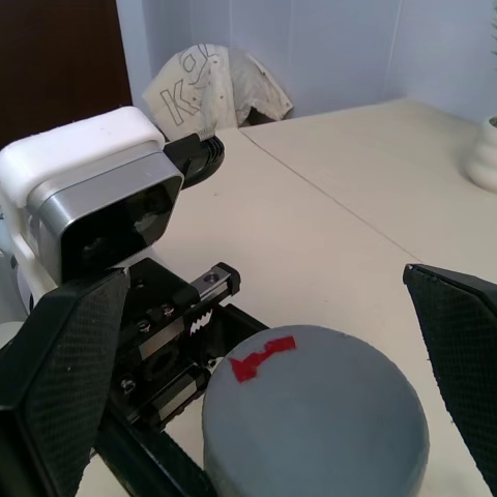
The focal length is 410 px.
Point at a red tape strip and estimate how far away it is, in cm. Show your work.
Pixel: (244, 368)
Endpoints: (233, 372), (295, 343)
Apparent size = √((295 - 233)² + (372 - 343)²) = 68 px
Real size ≈ 1.5 cm
Distance = focal length · real size / apparent size = 410 · 1.5 / 68 = 9.0 cm
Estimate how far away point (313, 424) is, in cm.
7.7
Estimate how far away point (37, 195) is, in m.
0.10
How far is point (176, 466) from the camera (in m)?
0.10
